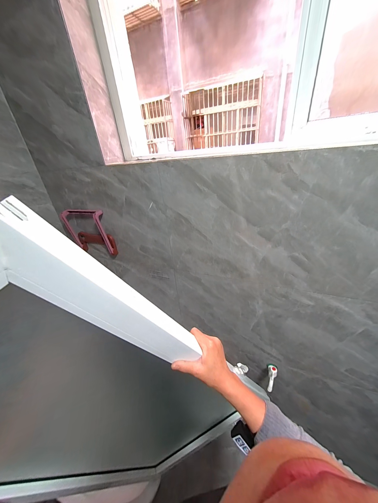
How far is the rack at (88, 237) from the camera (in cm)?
83.8
